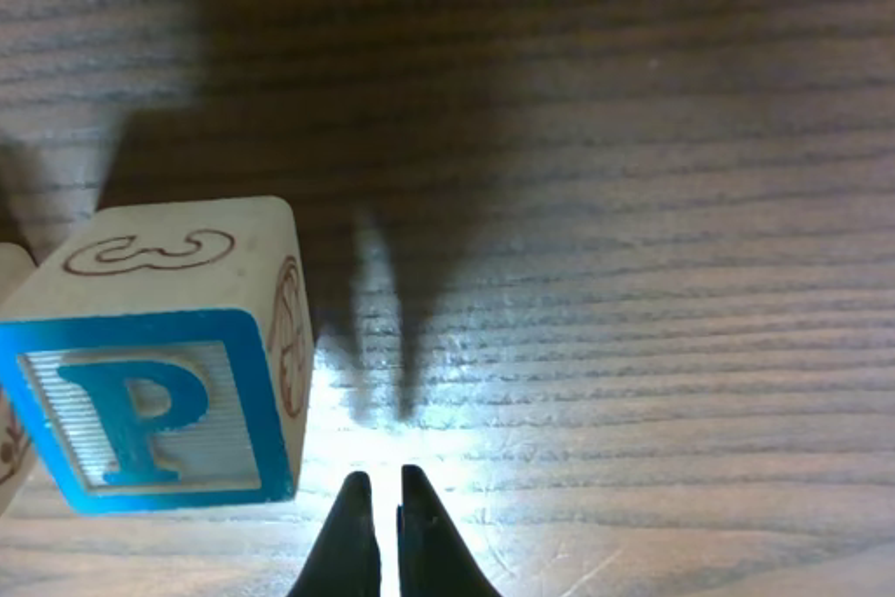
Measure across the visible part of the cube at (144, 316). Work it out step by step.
Physical size ≈ 4.1 cm
Edge pixels: (136, 206), (160, 509)
Size in the image = √((160 - 136)² + (509 - 206)²) = 304 px
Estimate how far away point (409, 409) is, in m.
0.10
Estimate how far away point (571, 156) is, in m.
0.08
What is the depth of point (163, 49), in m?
0.07
